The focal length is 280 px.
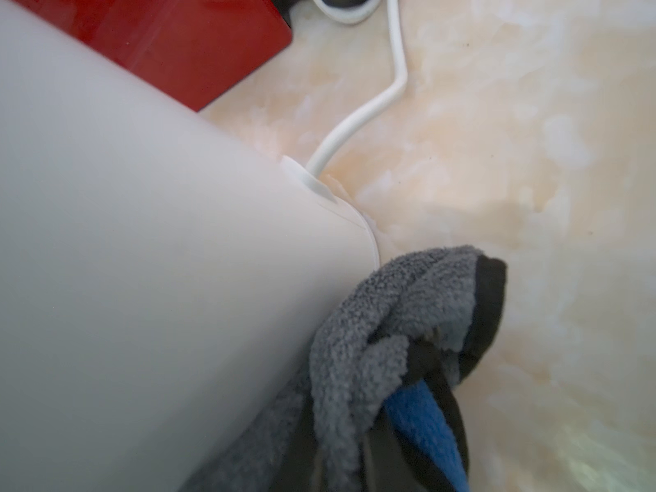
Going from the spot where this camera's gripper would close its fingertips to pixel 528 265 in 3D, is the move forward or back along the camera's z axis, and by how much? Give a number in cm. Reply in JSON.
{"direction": "forward", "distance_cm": 2.1}

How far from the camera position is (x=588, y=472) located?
0.102 metres

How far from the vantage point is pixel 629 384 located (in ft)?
0.324

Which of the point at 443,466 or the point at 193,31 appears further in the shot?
the point at 193,31

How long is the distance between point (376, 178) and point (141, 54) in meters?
0.196

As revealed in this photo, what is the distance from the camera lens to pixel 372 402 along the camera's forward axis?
0.068 meters

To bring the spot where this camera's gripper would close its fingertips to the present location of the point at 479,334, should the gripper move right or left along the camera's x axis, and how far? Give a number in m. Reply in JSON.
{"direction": "right", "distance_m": 0.044}

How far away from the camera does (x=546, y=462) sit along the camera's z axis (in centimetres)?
10.8

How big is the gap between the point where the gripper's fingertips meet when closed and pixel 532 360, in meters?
0.083

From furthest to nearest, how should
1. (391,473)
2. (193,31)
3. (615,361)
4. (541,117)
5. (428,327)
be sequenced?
(193,31) > (541,117) > (615,361) > (428,327) > (391,473)

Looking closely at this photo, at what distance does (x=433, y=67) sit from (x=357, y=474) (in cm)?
17.4

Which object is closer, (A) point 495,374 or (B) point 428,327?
(B) point 428,327

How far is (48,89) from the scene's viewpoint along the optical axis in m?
0.048

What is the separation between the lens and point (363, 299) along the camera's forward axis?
81 millimetres

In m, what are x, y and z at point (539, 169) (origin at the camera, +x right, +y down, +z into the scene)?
(0.097, -0.032, 0.120)

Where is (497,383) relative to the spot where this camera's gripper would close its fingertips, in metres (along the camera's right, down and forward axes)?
(0.069, 0.008, 0.022)

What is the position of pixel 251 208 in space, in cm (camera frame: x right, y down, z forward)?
(-2.0, -1.0, 7.6)

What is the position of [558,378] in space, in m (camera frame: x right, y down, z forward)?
(0.093, 0.050, 0.109)

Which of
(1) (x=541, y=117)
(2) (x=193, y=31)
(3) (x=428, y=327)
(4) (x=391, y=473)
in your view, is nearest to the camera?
(4) (x=391, y=473)

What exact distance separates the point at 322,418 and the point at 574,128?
5.84 inches

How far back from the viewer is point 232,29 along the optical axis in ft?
0.627

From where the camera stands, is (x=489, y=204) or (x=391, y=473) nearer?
(x=391, y=473)

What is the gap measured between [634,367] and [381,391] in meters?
0.105

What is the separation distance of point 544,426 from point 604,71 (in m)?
0.142

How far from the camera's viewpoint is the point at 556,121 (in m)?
0.119

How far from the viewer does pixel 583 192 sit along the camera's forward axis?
0.111 m
